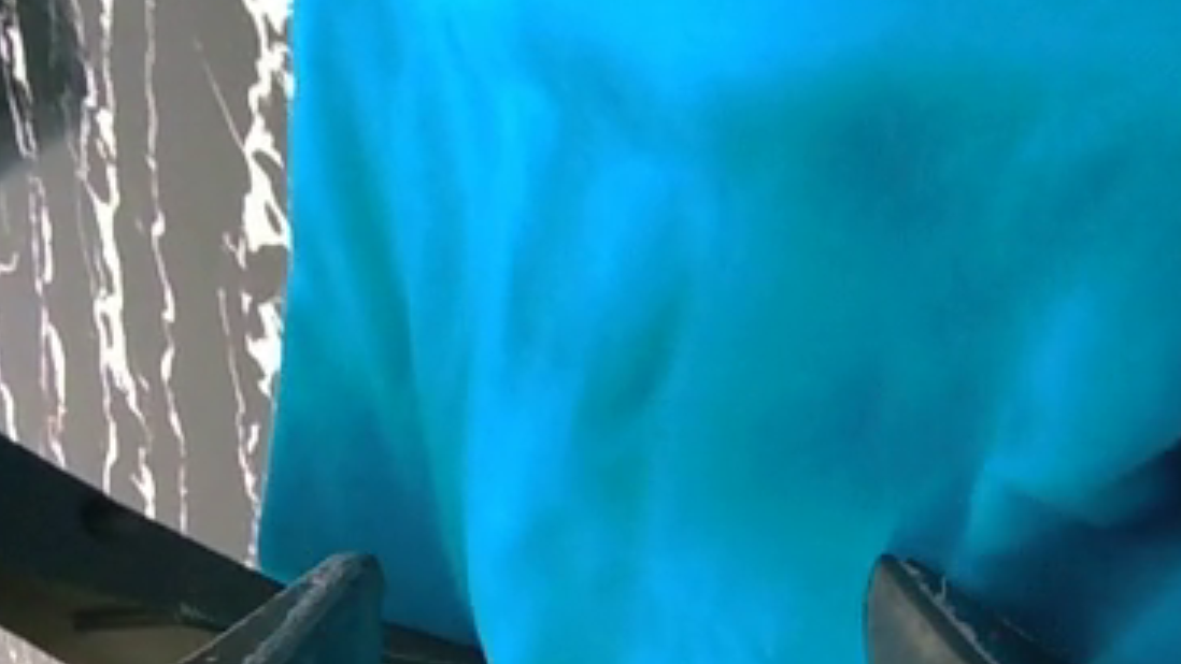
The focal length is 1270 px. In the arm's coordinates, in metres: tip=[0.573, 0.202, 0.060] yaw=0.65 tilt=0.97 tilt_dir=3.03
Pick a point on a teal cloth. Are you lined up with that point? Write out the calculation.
Teal cloth: at (863, 133)
Spot straight below the gripper: (784, 516)
Offset right in the image ≈ 0.015 m
Offset up in the image ≈ 0.051 m
Image right, in the arm's axes = (cos(yaw), sin(yaw)) = (cos(0.65), sin(0.65)) = (0.796, 0.605)
Image up, in the arm's axes = (-sin(yaw), cos(yaw)) = (-0.605, 0.796)
Move = offset right · image right + offset up · image up = 0.015 · (0.796, 0.605) + 0.051 · (-0.605, 0.796) = (-0.019, 0.050) m
Target = tip + move = (0.573, 0.202) + (-0.019, 0.050) = (0.554, 0.252) m
Length of the move = √((-0.019)² + 0.050²) = 0.053 m
Lined up (within 0.02 m)? 0.053 ≥ 0.02, so no
